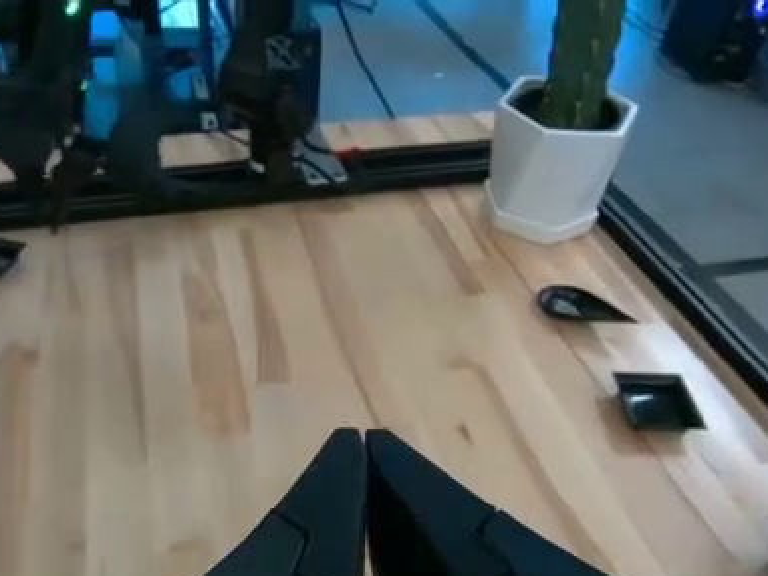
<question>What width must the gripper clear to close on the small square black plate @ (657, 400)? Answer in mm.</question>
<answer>approximately 63 mm</answer>
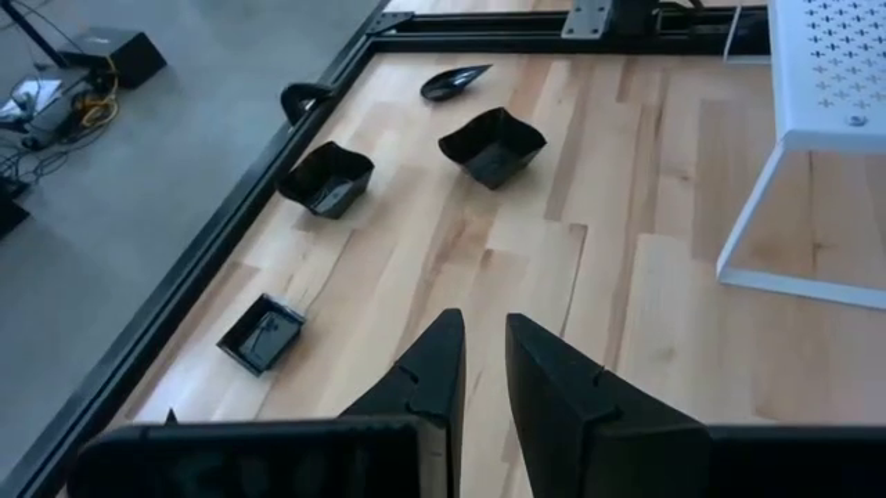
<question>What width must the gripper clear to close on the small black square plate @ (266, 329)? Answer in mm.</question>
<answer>approximately 63 mm</answer>
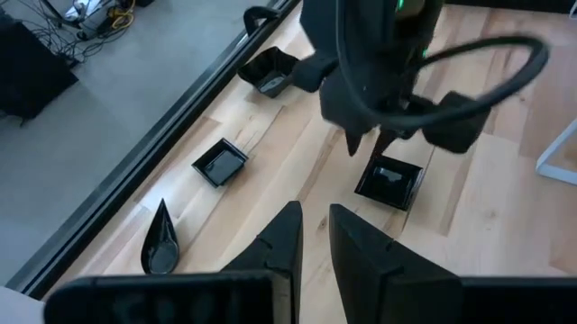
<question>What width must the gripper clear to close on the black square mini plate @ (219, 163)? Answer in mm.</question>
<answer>approximately 62 mm</answer>
